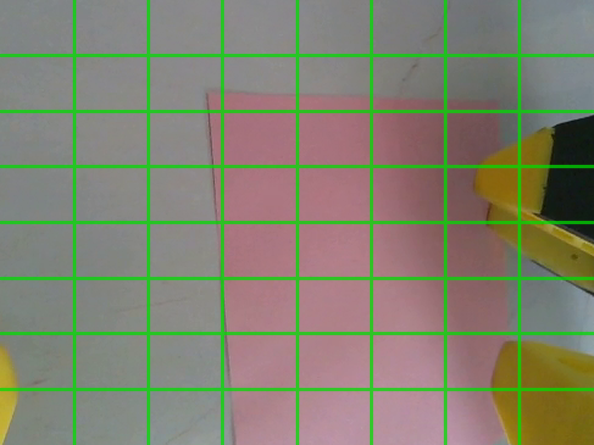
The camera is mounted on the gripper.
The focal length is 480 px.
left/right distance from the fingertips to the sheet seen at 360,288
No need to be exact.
Right: 2 in
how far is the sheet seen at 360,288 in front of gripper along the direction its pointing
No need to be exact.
4 in
